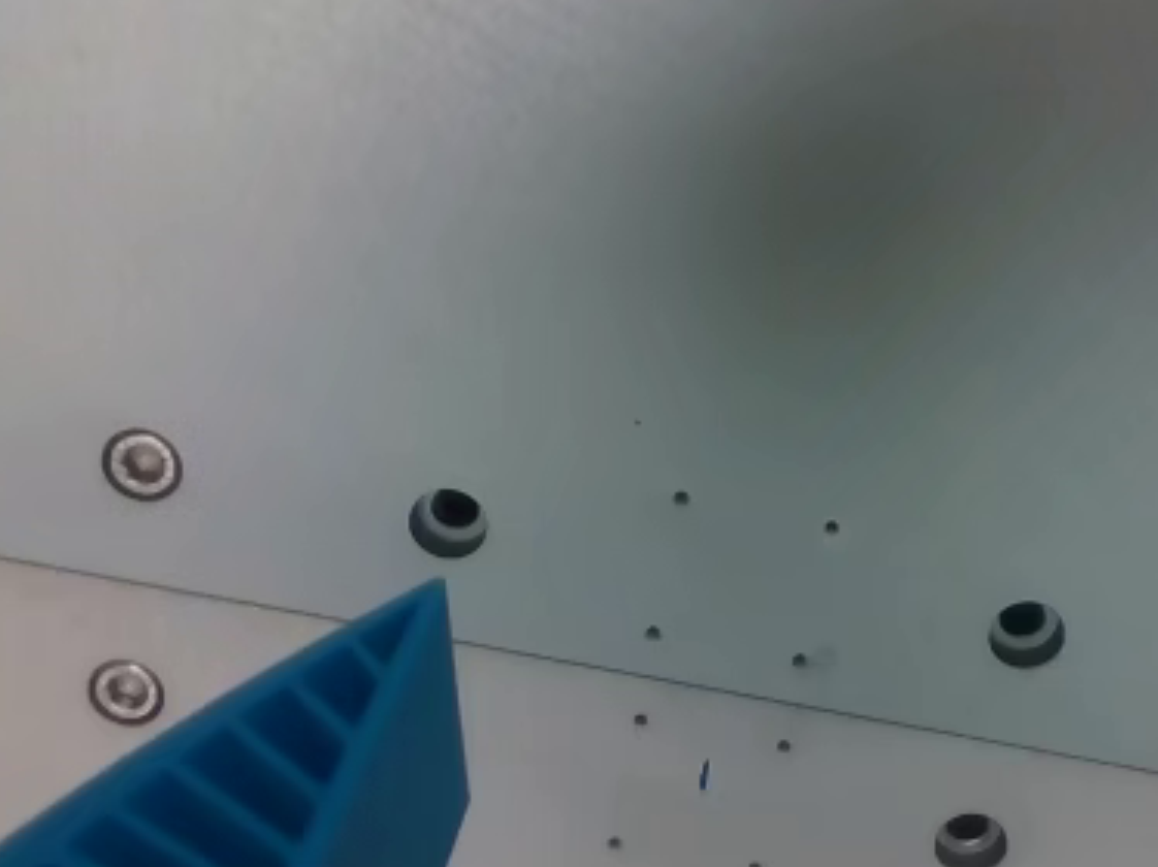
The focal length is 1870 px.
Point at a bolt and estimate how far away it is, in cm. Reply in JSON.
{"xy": [143, 459], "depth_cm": 47.4}
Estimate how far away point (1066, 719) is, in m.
0.512
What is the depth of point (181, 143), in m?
0.439
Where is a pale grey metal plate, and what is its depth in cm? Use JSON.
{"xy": [831, 128], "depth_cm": 43.7}
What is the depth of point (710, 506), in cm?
48.1
